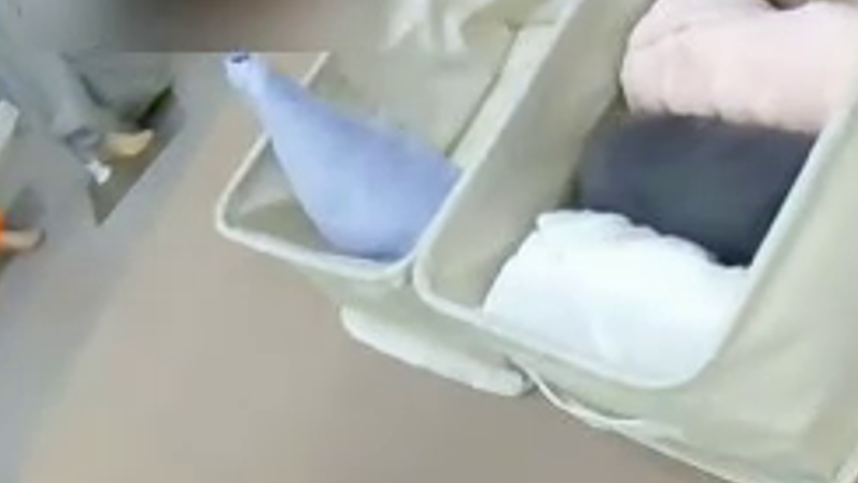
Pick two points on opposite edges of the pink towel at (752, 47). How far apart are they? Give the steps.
True span: about 6.3 cm
Edge pixels: (737, 121), (763, 1)
Span in pixels = sqrt((763 - 737)^2 + (121 - 1)^2) = 123 px
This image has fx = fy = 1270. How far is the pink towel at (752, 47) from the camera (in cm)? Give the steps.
Distance = focal length * true span / span in pixels = 1270 * 6.3 / 123 = 65.0 cm
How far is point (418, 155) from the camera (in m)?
0.781
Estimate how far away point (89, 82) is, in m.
3.239
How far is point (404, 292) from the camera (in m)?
0.702
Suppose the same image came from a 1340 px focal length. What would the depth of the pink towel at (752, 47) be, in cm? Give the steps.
Distance = focal length * true span / span in pixels = 1340 * 6.3 / 123 = 68.6 cm
